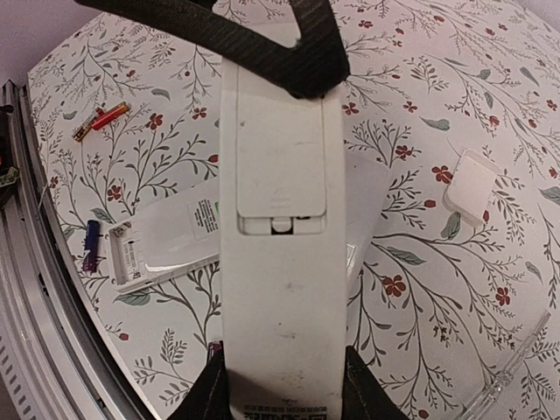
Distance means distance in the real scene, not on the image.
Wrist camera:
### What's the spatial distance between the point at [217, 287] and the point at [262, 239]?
The distance is about 5.1 inches.

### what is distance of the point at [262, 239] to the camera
Its depth is about 3.2 inches.

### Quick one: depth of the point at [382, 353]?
Estimated at 6.6 inches.

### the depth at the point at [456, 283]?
Its depth is about 7.0 inches.

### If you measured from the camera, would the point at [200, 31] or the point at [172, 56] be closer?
Pretty sure it's the point at [200, 31].

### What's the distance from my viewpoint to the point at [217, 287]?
Roughly 7.7 inches from the viewpoint.

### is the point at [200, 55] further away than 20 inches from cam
No

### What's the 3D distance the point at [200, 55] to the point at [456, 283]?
Somewhere around 12.5 inches.

